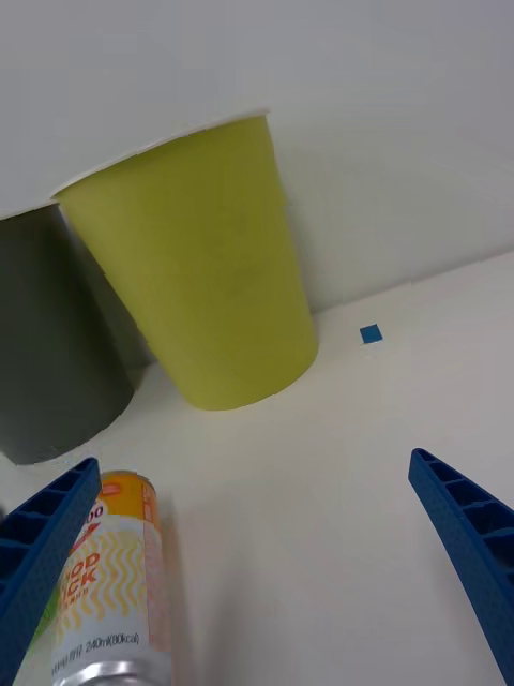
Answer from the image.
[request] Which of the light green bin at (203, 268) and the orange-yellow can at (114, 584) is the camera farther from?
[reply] Between the light green bin at (203, 268) and the orange-yellow can at (114, 584), the object deeper in the scene is the light green bin.
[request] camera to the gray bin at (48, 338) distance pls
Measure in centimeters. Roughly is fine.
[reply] Measured from the camera, the gray bin at (48, 338) is 40 centimeters away.
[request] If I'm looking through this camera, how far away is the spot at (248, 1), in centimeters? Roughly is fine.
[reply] The range from the camera to the spot at (248, 1) is 40 centimeters.
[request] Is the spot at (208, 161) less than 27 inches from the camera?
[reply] Yes
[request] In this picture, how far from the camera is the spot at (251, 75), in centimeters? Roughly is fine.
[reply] From the viewpoint of this photo, the spot at (251, 75) is 43 centimeters away.
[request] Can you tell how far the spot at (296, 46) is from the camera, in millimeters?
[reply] Along the camera's viewing axis, the spot at (296, 46) is 419 millimeters out.
